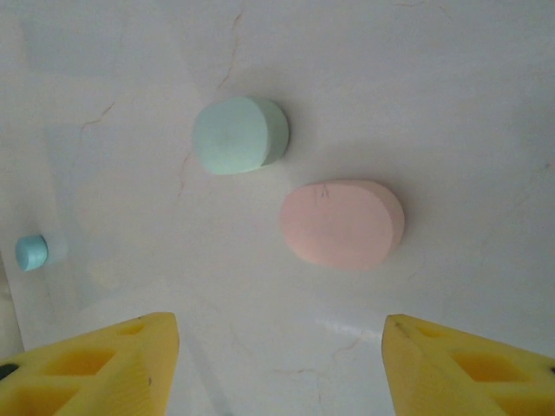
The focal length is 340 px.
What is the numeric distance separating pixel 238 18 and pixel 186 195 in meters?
0.12

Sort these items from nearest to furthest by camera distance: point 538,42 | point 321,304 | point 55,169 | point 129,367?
point 129,367 → point 538,42 → point 321,304 → point 55,169

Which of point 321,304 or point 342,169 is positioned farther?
point 321,304

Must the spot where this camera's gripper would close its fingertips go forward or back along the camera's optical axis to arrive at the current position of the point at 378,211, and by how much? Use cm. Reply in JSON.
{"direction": "forward", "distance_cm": 5.0}

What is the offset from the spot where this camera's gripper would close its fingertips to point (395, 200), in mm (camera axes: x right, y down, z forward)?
(52, -37, 59)

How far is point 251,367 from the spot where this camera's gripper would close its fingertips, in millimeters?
178

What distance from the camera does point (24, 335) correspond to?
2.046ft

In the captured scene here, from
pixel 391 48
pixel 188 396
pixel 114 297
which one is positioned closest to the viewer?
pixel 391 48

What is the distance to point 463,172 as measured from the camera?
0.467ft

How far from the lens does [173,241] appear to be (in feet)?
0.91

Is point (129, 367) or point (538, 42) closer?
point (129, 367)

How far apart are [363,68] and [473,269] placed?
10.3 centimetres

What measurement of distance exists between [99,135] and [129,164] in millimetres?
53

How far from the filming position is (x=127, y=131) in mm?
287

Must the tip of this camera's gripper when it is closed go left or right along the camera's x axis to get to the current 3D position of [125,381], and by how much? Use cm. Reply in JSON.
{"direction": "left", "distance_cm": 3.0}

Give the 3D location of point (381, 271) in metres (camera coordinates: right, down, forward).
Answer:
(0.054, 0.033, 0.173)

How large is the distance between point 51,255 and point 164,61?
0.35 metres

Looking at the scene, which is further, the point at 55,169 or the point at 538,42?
the point at 55,169

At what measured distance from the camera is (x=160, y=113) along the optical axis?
25.6 cm

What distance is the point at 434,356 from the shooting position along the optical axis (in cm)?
6.7

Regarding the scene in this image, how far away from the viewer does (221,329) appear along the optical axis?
262 millimetres

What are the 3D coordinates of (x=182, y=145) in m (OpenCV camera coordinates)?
(-0.067, -0.045, 0.248)

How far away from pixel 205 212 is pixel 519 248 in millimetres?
187

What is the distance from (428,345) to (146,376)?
61mm

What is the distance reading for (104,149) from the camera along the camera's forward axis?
0.32 meters

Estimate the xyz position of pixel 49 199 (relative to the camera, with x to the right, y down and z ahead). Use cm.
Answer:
(-28.2, -0.9, 42.2)

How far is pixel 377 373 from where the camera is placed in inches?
7.32
